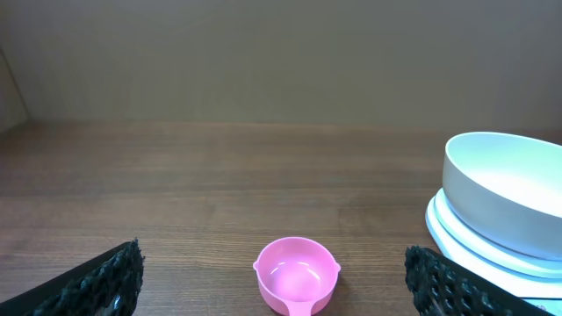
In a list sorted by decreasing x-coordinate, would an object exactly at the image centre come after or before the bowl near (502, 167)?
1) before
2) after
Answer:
2
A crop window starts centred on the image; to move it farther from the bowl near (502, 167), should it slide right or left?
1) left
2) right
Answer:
1
